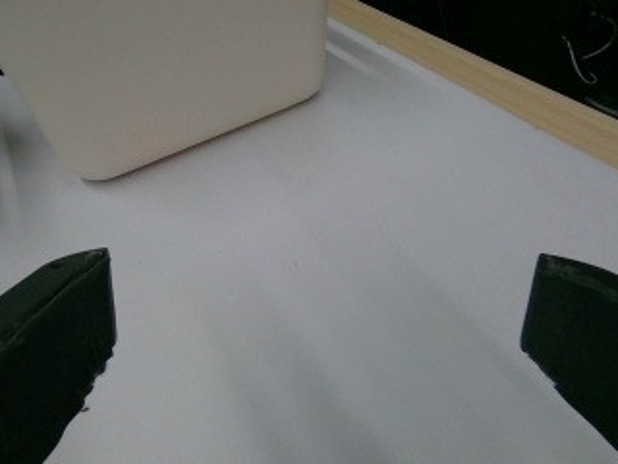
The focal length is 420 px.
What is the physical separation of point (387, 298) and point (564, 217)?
14.1cm

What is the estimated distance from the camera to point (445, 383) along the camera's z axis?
0.722ft

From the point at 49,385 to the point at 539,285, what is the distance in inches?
3.54

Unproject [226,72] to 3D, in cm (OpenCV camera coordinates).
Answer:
(-6.3, -12.2, 31.6)

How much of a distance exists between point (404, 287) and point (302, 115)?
196mm

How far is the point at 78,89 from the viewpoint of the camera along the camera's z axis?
262 mm

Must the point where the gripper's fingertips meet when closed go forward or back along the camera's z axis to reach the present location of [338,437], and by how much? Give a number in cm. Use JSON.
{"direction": "forward", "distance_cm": 9.0}

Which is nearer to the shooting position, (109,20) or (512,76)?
(109,20)

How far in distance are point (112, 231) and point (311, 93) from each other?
0.697 feet

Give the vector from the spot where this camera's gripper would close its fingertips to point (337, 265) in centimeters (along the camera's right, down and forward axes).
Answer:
(1.8, 1.5, 15.7)

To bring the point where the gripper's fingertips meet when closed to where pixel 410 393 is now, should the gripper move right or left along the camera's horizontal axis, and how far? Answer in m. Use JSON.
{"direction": "right", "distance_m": 0.051}

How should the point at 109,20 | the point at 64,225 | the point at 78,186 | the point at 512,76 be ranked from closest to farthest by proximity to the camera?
the point at 109,20 → the point at 64,225 → the point at 78,186 → the point at 512,76

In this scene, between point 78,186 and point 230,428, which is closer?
point 230,428

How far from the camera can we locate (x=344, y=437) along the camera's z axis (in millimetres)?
202

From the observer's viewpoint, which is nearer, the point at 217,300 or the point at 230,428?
the point at 230,428

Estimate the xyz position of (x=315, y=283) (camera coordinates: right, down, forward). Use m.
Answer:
(0.004, 0.032, 0.262)

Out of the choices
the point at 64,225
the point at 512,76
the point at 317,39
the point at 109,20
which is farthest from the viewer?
the point at 512,76

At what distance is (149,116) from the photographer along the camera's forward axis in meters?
0.302

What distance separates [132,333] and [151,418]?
53 millimetres

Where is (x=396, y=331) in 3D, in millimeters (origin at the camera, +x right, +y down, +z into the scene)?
(49, 56, 240)

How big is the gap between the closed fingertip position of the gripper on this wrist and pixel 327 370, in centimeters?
13.1

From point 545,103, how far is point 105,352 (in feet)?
1.512

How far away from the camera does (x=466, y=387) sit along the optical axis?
0.219m

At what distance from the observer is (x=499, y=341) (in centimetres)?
23.6

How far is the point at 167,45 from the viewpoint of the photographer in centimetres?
27.5

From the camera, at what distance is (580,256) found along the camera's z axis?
0.274 m

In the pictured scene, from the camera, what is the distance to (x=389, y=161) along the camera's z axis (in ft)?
1.106
